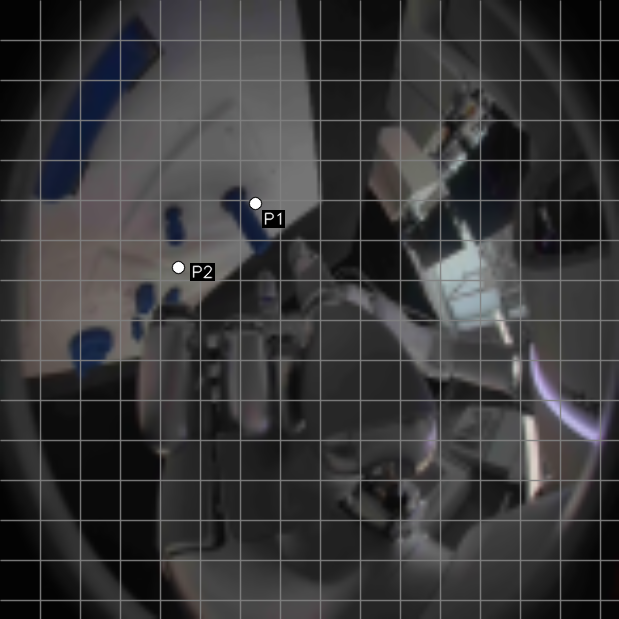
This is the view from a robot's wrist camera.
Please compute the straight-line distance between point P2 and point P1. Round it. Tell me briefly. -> ~11 centimetres
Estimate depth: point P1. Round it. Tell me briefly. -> I'd estimate 17 centimetres.
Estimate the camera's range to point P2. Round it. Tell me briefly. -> I'd estimate 17 centimetres.
